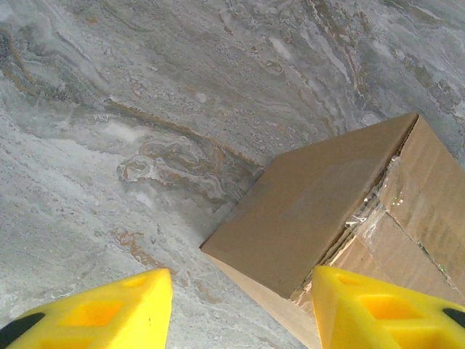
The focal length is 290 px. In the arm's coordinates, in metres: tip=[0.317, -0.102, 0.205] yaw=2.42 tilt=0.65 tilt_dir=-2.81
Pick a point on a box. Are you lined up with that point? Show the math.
Box: at (327, 203)
Going straight down, the gripper lands at: (169, 232)
Error right in the picture ≈ 0.070 m
Error up in the picture ≈ 0.025 m
Picture right, in the arm's axes = (cos(yaw), sin(yaw)) = (cos(2.42), sin(2.42)) = (-0.751, 0.661)
Picture up, in the arm's axes = (-sin(yaw), cos(yaw)) = (-0.661, -0.751)
Move = error right × picture right + error up × picture up = 0.070 × (-0.751, 0.661) + 0.025 × (-0.661, -0.751) = (-0.069, 0.027) m
Target = tip + move = (0.317, -0.102) + (-0.069, 0.027) = (0.248, -0.075) m
Distance to move = √((-0.069)² + 0.027²) = 0.074 m
Lined up (within 0.02 m)? 0.074 ≥ 0.02, so no
